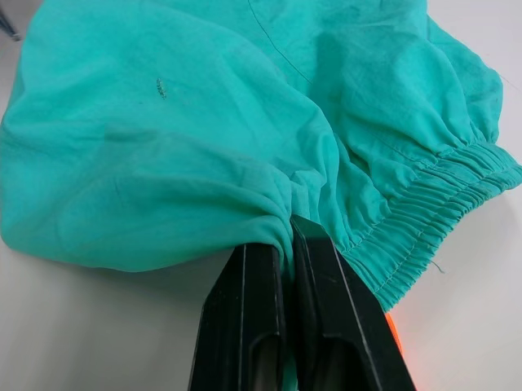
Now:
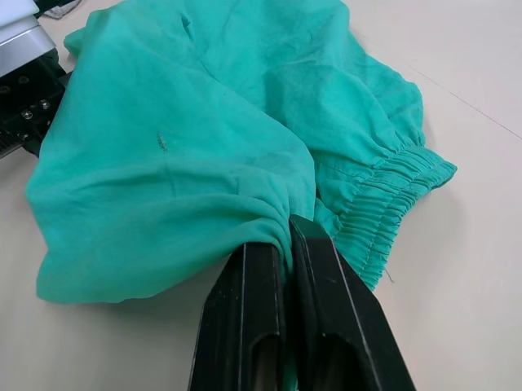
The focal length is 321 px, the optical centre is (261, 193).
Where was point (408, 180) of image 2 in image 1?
[478, 176]
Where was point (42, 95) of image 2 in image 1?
moved
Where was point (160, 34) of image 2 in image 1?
out of view
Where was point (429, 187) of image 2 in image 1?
[502, 189]
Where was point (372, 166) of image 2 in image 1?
[437, 154]
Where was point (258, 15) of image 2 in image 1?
out of view
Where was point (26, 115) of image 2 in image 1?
moved
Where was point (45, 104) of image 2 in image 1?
moved
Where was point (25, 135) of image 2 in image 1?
moved
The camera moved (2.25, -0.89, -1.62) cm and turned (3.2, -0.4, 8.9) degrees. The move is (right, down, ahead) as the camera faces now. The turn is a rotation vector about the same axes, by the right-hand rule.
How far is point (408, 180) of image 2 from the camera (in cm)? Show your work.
Match in image 1: (478, 176)
Lens distortion: small
Corrected for the turn = (478, 176) rotated by (-3.2, 0.4, -8.9) degrees = (476, 160)
Disparity in x = 476 - 408 = 68 px
Pixels from centre = 476 - 261 = 215 px
Depth = (focal length · move right - pixels from centre · move ahead) / disparity = (321 · 2.25 - 215 · (-1.62)) / 68 = (722.25 - (-348.3)) / 68 = 1070.55 / 68 = 15.7 cm
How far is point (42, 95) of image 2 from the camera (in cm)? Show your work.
Match in image 1: it moved, so can't triangulate
Depth ≈ 16.1 cm
